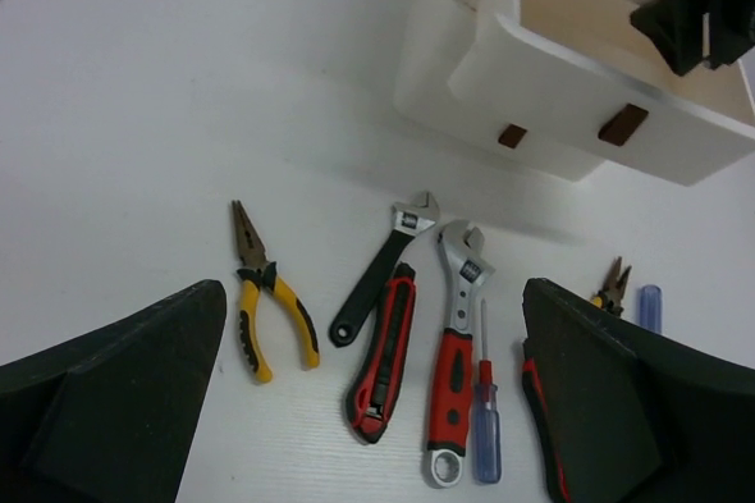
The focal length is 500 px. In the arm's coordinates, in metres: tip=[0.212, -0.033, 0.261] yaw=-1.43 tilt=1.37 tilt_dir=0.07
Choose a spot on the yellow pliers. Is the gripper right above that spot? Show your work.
Yellow pliers: at (259, 273)
Spot straight below the gripper: (261, 412)
Error right in the picture ≈ -0.016 m
Error up in the picture ≈ 0.110 m
Picture right, in the arm's axes = (cos(yaw), sin(yaw)) = (cos(-1.43), sin(-1.43)) = (0.140, -0.990)
Picture up, in the arm's axes = (-sin(yaw), cos(yaw)) = (0.990, 0.140)
Move = error right · picture right + error up · picture up = -0.016 · (0.140, -0.990) + 0.110 · (0.990, 0.140) = (0.107, 0.031) m
New position = tip + move = (0.212, -0.033) + (0.107, 0.031) = (0.319, -0.002) m
Distance to move = √(0.107² + 0.031²) = 0.111 m
Lined up (within 0.02 m)? 0.111 ≥ 0.02, so no
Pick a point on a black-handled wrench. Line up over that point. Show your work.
Black-handled wrench: at (419, 215)
Spot straight below the gripper: (261, 412)
Error right in the picture ≈ 0.132 m
Error up in the picture ≈ 0.194 m
Picture right, in the arm's axes = (cos(yaw), sin(yaw)) = (cos(-1.43), sin(-1.43)) = (0.140, -0.990)
Picture up, in the arm's axes = (-sin(yaw), cos(yaw)) = (0.990, 0.140)
Move = error right · picture right + error up · picture up = 0.132 · (0.140, -0.990) + 0.194 · (0.990, 0.140) = (0.211, -0.104) m
New position = tip + move = (0.212, -0.033) + (0.211, -0.104) = (0.423, -0.137) m
Distance to move = √(0.211² + (-0.104)²) = 0.235 m
Already lined up (within 0.02 m)? 0.235 ≥ 0.02, so no
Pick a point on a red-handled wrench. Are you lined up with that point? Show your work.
Red-handled wrench: at (461, 243)
Spot straight below the gripper: (261, 412)
Error right in the picture ≈ 0.177 m
Error up in the picture ≈ 0.170 m
Picture right, in the arm's axes = (cos(yaw), sin(yaw)) = (cos(-1.43), sin(-1.43)) = (0.140, -0.990)
Picture up, in the arm's axes = (-sin(yaw), cos(yaw)) = (0.990, 0.140)
Move = error right · picture right + error up · picture up = 0.177 · (0.140, -0.990) + 0.170 · (0.990, 0.140) = (0.193, -0.151) m
New position = tip + move = (0.212, -0.033) + (0.193, -0.151) = (0.405, -0.184) m
Distance to move = √(0.193² + (-0.151)²) = 0.245 m
Lined up (within 0.02 m)? 0.245 ≥ 0.02, so no
